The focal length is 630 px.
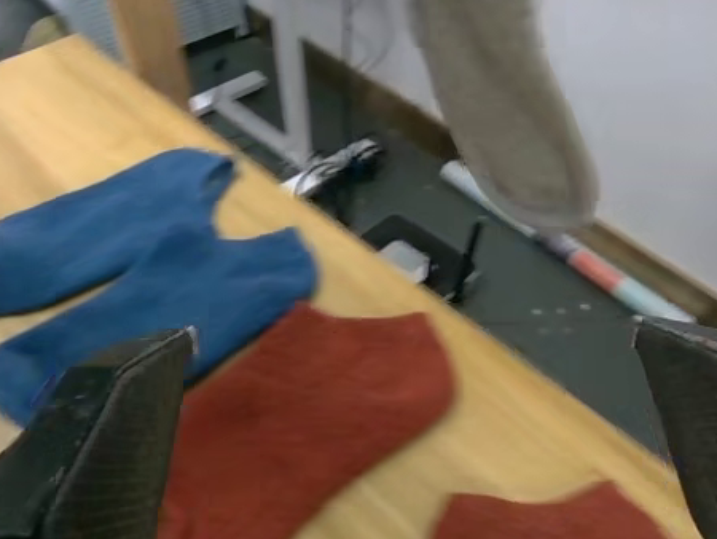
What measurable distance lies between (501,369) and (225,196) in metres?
0.20

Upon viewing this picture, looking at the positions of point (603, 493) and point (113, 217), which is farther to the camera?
point (113, 217)

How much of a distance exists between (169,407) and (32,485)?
3.1 centimetres

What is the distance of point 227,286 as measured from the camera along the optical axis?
33.7 cm

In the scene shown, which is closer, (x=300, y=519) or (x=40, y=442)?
(x=40, y=442)

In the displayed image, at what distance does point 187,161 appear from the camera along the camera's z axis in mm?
410

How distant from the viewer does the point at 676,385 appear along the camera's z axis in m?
0.09

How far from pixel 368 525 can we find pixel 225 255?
0.17 m

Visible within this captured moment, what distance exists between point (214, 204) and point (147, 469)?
32.2cm

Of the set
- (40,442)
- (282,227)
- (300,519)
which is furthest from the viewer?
(282,227)

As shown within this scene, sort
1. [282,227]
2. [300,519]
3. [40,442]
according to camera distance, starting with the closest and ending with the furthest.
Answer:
[40,442] → [300,519] → [282,227]

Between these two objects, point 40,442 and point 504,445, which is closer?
point 40,442

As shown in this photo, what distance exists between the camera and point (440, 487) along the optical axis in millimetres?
266

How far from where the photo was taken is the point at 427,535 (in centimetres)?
25.3

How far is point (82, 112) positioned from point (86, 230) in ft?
0.48

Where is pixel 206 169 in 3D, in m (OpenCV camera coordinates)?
(-0.099, -0.064, 0.402)

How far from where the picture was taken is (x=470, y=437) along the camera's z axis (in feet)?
0.93

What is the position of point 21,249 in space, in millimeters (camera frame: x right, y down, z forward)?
(-193, -11, 353)

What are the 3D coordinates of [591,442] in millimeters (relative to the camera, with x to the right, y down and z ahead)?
(106, 79, 281)

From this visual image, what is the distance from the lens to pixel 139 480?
0.08 meters

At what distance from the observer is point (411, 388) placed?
0.966 ft

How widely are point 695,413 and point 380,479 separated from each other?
0.654ft

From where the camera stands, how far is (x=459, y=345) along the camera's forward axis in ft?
1.03
